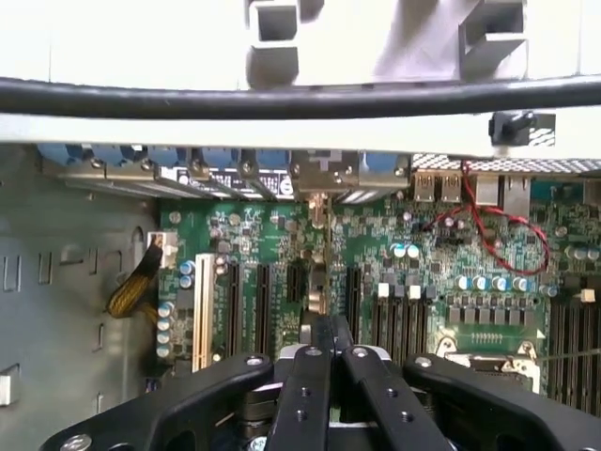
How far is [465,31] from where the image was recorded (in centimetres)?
26.4

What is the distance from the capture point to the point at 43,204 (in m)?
0.15

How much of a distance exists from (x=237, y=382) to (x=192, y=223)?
7.02 inches

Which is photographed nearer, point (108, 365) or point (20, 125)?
point (20, 125)

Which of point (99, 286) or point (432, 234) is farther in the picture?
point (432, 234)

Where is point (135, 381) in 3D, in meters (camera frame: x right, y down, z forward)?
(-0.110, 0.102, 0.245)

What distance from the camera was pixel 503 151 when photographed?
0.11 meters

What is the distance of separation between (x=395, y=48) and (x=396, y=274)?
16.7 centimetres

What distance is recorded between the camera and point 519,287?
249 mm

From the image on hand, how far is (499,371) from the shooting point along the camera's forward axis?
25.5 centimetres

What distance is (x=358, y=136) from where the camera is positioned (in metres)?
0.11

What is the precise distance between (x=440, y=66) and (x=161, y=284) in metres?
0.26

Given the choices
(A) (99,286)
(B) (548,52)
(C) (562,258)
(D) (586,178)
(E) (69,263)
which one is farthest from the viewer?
(B) (548,52)

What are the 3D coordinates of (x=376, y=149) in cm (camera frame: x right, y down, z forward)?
(2.2, -2.3, 10.7)

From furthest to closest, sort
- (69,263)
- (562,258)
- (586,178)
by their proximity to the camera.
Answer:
(562,258) > (586,178) > (69,263)

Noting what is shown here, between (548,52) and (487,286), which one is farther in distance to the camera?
(548,52)

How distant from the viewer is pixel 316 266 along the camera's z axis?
7.77 inches

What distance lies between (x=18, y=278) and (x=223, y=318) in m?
0.14

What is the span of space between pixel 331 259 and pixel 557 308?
0.525 ft

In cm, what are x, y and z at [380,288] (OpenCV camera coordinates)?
(5.3, 3.9, 24.1)

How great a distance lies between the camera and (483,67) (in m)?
0.27

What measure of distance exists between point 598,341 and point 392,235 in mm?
161

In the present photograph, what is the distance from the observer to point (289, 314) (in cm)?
25.8
